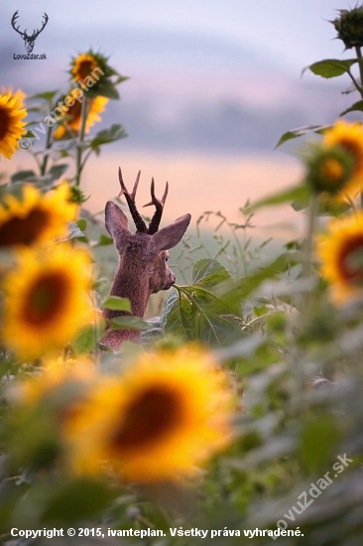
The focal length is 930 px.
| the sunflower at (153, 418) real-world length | 20.8 centimetres |
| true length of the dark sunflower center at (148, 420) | 10.2 centimetres |
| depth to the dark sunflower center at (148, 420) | 116.7 centimetres |
